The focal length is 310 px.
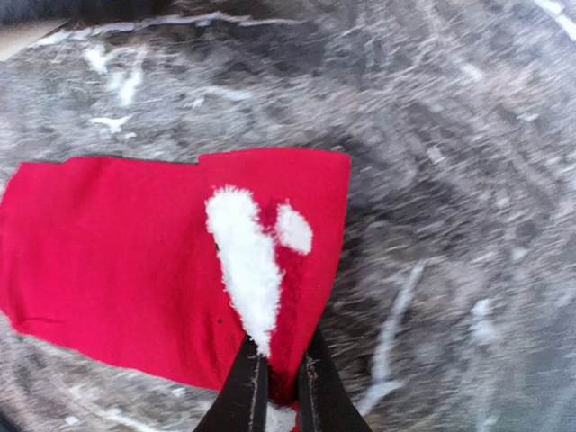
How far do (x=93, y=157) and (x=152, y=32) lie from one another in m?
0.057

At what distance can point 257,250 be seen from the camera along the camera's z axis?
71 millimetres

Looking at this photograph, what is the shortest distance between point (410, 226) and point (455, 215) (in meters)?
0.017

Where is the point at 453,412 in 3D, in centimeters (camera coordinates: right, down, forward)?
(6.8, 7.6, 9.0)

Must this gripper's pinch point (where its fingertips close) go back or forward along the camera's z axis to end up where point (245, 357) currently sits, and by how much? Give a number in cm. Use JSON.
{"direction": "back", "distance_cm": 2.2}

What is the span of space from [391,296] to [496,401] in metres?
0.072

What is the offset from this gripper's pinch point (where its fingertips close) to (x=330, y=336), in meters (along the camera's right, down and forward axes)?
(0.016, 0.009, 0.015)

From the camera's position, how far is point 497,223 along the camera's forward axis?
92 mm

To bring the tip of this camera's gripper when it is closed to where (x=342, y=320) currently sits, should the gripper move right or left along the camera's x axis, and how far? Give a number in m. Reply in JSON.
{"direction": "right", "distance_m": 0.020}

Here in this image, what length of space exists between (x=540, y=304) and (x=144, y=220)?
0.153 meters

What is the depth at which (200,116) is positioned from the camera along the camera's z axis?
0.101 meters

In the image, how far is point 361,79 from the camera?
0.097 meters

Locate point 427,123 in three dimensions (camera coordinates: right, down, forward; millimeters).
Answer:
(51, -32, 95)

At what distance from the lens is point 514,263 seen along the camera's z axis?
90mm

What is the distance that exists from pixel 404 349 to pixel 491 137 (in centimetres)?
8.3

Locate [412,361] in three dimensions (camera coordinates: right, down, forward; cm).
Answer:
(4.7, 5.0, 9.3)

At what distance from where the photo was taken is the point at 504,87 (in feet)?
0.303

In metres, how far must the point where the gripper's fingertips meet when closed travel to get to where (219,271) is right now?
0.026

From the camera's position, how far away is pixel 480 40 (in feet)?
0.307

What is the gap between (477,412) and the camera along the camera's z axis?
89mm

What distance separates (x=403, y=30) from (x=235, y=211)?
0.094m

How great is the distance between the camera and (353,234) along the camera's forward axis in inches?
3.77
